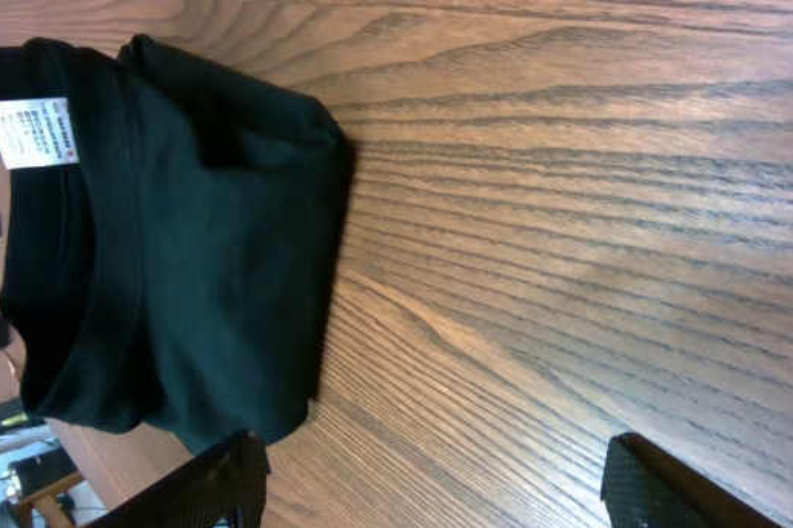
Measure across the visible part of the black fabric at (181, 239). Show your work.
True size ≈ 14.8 cm
Opposite edges: (7, 254), (341, 226)
Size in the image = √((341 - 7)² + (254 - 226)²) = 335 px
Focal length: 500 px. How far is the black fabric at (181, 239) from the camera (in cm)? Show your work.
Distance = focal length × true size / size in the image = 500 × 14.8 / 335 = 22.1 cm
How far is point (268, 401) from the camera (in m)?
0.254
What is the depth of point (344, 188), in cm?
24.7
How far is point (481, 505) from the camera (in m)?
0.224
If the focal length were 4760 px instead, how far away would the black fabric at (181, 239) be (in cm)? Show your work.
Distance = focal length × true size / size in the image = 4760 × 14.8 / 335 = 210.3 cm
